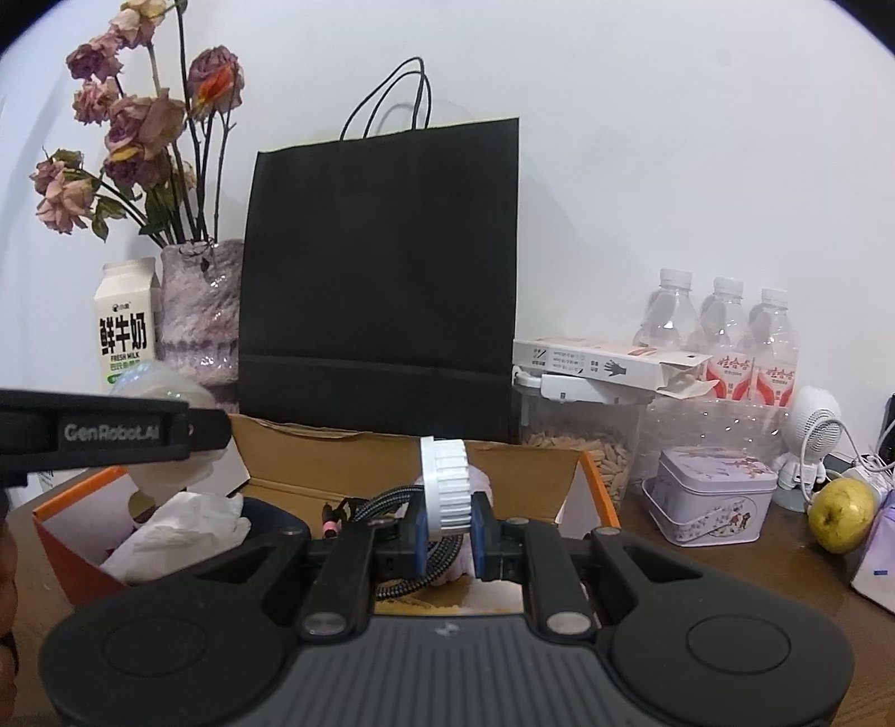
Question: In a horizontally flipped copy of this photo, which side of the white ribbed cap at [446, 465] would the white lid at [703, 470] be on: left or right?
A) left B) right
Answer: A

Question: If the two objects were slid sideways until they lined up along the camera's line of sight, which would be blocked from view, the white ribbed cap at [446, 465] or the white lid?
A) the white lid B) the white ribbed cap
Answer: A

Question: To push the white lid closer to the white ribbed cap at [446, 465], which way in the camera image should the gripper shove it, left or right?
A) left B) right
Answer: A

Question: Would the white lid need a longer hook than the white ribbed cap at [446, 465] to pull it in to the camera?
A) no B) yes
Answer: B

